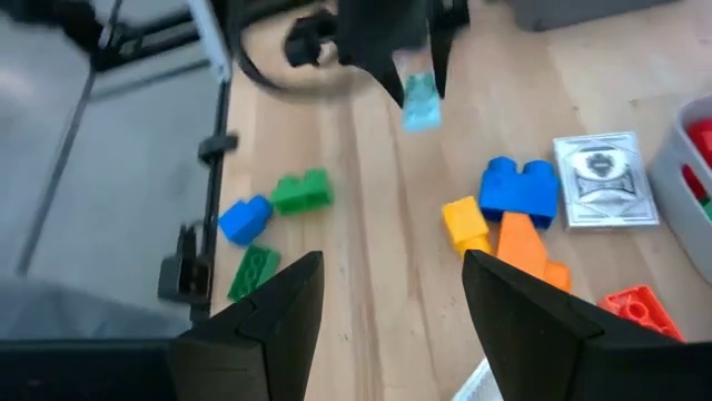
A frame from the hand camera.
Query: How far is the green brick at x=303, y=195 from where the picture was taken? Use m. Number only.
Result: 0.383
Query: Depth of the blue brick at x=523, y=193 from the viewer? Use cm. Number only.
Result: 31.7
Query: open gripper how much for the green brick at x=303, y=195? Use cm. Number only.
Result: 4.0
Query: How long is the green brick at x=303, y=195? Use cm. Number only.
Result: 6.6
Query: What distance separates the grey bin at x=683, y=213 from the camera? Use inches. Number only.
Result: 10.9
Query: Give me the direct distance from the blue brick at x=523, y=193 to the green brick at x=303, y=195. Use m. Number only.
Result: 0.215
